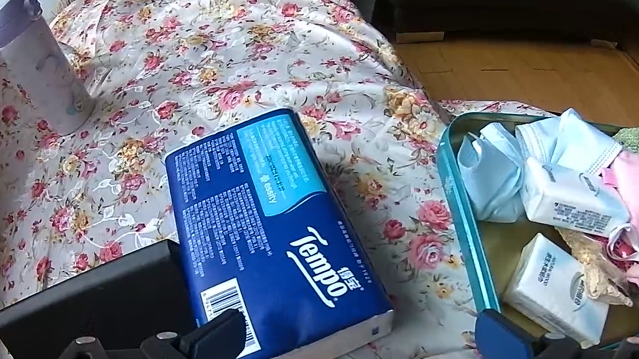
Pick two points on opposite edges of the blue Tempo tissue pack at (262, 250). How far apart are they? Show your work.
True size ≈ 9.2 cm
Edges: (188, 284), (345, 213)
Apparent size = sqrt((345 - 188)^2 + (284 - 213)^2) = 172 px
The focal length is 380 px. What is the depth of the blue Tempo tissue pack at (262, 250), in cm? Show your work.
Distance from the camera = focal length * true size / apparent size = 380 * 9.2 / 172 = 20.3 cm
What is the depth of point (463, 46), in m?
1.041
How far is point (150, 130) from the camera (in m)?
0.317
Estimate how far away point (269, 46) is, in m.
0.381
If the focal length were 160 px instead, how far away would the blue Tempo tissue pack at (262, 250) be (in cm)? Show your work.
Distance from the camera = focal length * true size / apparent size = 160 * 9.2 / 172 = 8.6 cm
